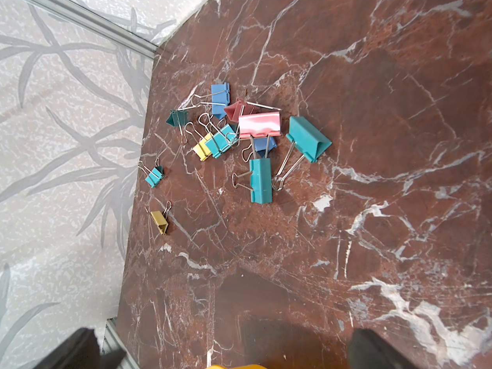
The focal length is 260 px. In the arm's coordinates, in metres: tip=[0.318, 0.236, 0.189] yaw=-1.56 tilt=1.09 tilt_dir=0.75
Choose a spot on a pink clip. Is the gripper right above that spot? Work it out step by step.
Pink clip: pixel (260, 124)
Spot straight below the gripper: (411, 298)
Offset right in the image ~ -0.123 m
Offset up in the image ~ 0.174 m
Image right, in the arm's axes = (cos(yaw), sin(yaw)) = (cos(-1.56), sin(-1.56)) = (0.011, -1.000)
Image up, in the arm's axes = (-sin(yaw), cos(yaw)) = (1.000, 0.011)
Move = offset right * image right + offset up * image up = -0.123 * (0.011, -1.000) + 0.174 * (1.000, 0.011) = (0.173, 0.125) m
New position = tip + move = (0.318, 0.236) + (0.173, 0.125) = (0.491, 0.361) m
Length of the move = sqrt(0.173**2 + 0.125**2) = 0.213 m
Lined up (within 0.02 m)? 0.213 >= 0.02, so no
